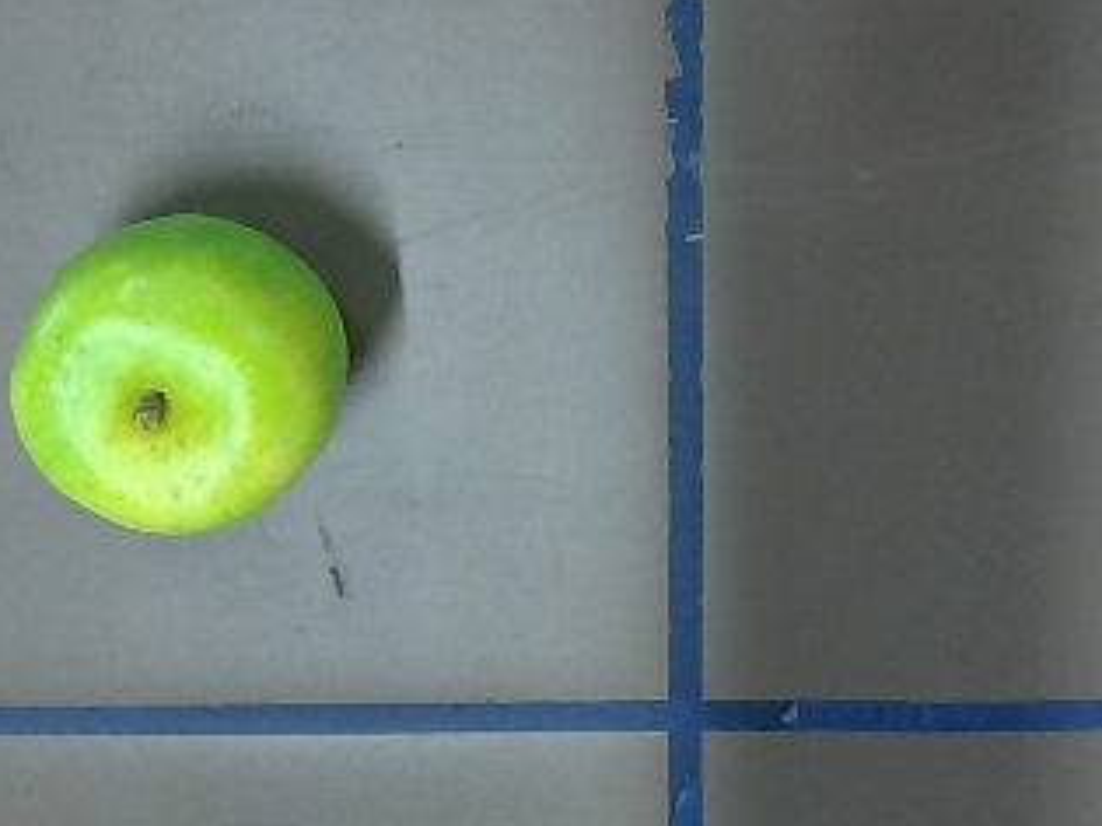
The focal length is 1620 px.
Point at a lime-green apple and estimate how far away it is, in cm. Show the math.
Position in the image: (176, 383)
Edge pixels: (109, 515), (253, 227)
Span in pixels = √((253 − 109)² + (515 − 227)²) = 322 px
Physical span ≈ 8.0 cm
Distance = focal length × physical span / span in pixels = 1620 × 8.0 / 322 = 40.2 cm
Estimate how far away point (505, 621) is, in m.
0.48
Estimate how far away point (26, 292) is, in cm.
45.3
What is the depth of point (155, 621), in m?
0.48
